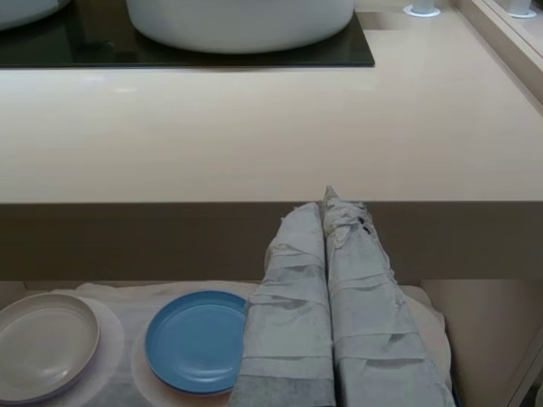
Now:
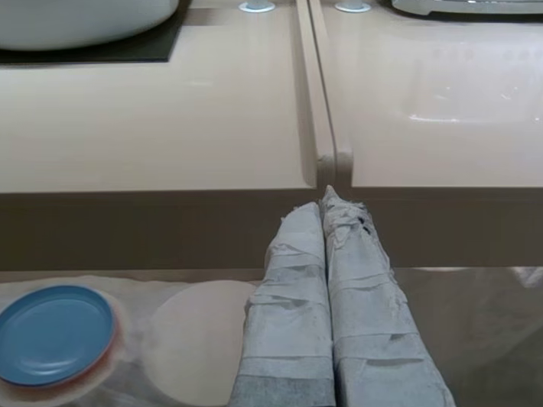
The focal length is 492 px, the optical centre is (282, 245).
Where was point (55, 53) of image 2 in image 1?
[251, 56]
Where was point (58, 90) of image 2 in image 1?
[283, 95]
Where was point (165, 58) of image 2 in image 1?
[370, 63]
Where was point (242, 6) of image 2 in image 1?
[406, 10]
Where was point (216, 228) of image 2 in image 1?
[502, 239]
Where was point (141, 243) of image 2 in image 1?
[419, 254]
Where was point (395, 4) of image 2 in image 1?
out of view
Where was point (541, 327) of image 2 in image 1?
out of view
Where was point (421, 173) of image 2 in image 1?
out of view
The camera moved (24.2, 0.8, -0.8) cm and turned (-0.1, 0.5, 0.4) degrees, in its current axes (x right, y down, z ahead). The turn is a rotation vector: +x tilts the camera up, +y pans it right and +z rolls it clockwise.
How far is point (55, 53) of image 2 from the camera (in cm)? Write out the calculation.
Match in image 1: (251, 56)
Lens distortion: small
Without the rotation = (251, 56) rotated by (0.1, -0.5, -0.4) degrees = (245, 55)
Parallax in x = 245 - 55 = 190 px
Pixels from centre = 245 - 282 = -37 px
Depth = (focal length * move right - pixels from centre * move ahead) / parallax = (492 * 24.2 - (-37) * (-0.8)) / 190 = (11906.4 - 29.6) / 190 = 11876.8 / 190 = 62.5 cm
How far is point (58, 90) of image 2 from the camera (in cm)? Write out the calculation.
Match in image 1: (283, 95)
Lens distortion: small
Without the rotation = (283, 95) rotated by (0.1, -0.5, -0.4) degrees = (278, 94)
Parallax in x = 278 - 58 = 220 px
Pixels from centre = 278 - 282 = -4 px
Depth = (focal length * move right - pixels from centre * move ahead) / parallax = (492 * 24.2 - (-4) * (-0.8)) / 220 = (11906.4 - 3.2) / 220 = 11903.2 / 220 = 54.1 cm
